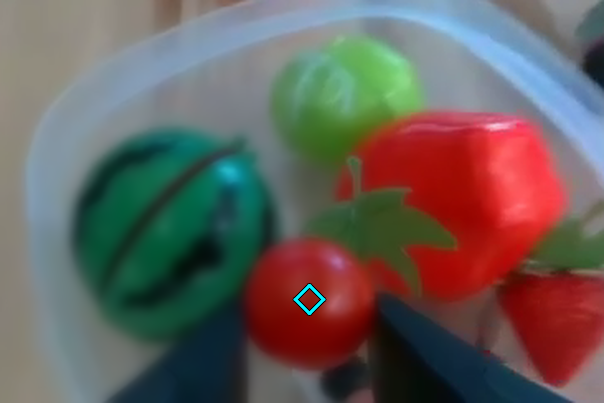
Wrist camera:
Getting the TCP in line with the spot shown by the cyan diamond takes 0.3 cm to the left and 1.2 cm up.
